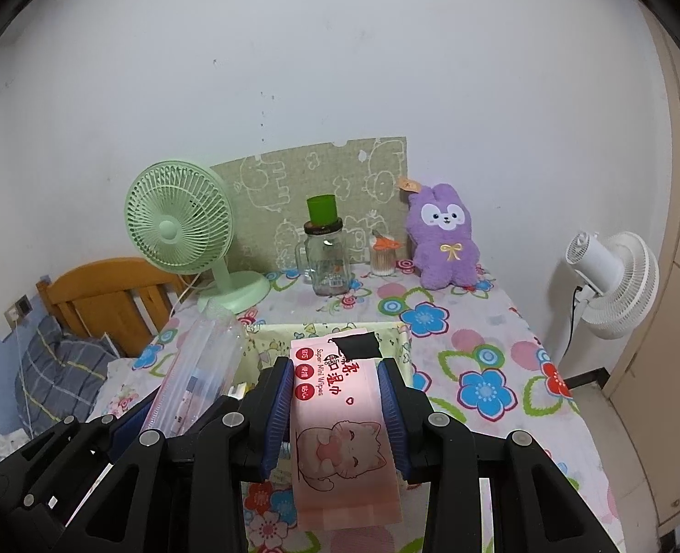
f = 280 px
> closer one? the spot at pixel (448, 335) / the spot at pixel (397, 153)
The spot at pixel (448, 335)
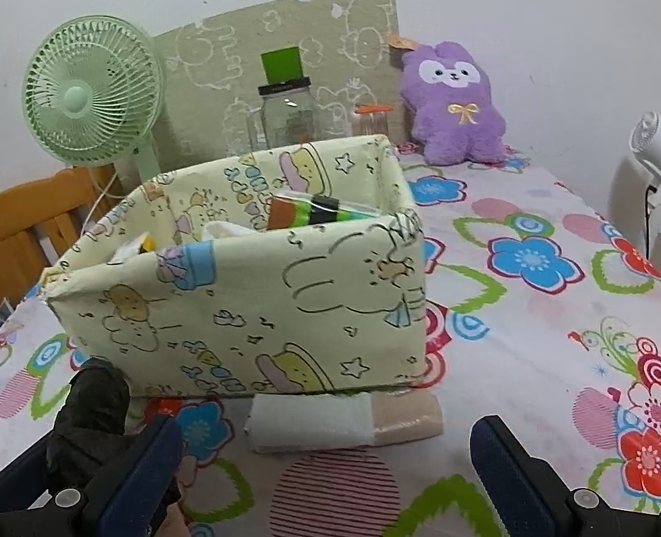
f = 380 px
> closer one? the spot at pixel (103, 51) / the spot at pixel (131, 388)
The spot at pixel (131, 388)
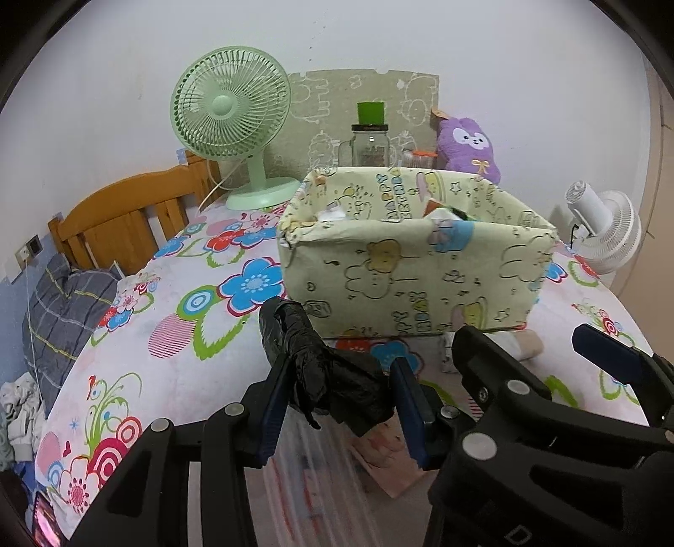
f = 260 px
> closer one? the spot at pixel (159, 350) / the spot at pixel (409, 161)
The spot at pixel (159, 350)
